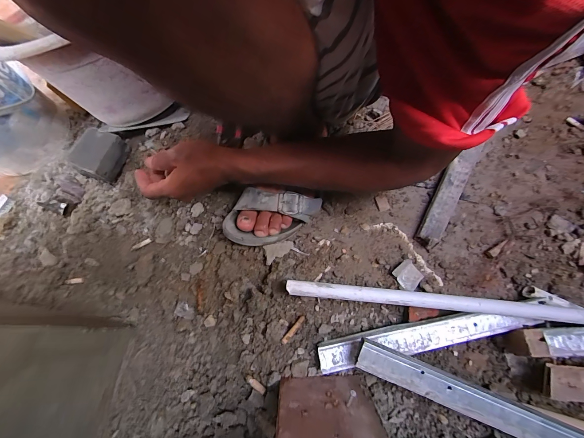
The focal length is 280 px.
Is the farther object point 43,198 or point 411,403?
point 43,198

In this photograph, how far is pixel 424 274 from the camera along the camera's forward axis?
0.401m

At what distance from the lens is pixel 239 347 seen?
0.365m

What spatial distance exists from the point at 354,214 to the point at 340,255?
76 mm

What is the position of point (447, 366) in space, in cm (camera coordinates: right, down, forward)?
(19.0, 18.0, 34.5)

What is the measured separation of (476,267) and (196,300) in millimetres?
412

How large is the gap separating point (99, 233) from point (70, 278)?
0.308 feet

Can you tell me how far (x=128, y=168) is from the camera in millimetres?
482

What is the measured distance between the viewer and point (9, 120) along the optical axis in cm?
47.3

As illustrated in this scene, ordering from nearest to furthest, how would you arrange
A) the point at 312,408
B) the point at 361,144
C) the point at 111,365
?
1. the point at 312,408
2. the point at 361,144
3. the point at 111,365

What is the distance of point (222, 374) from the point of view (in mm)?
370

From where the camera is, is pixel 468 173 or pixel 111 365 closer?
pixel 111 365

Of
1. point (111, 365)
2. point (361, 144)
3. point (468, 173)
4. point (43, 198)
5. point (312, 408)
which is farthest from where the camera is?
point (43, 198)

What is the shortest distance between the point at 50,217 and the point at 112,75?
262mm

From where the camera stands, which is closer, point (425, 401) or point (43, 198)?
point (425, 401)

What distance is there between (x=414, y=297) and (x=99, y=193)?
1.675ft

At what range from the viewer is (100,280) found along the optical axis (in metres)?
0.449

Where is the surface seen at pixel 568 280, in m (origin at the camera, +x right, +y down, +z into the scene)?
(0.376, 0.083, 0.383)

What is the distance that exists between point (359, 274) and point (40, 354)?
35.1 cm

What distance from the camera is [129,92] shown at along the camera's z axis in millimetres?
424

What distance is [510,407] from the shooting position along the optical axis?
28.2cm

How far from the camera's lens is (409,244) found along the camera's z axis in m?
0.417

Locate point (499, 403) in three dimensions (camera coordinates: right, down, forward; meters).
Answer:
(0.208, 0.185, 0.283)
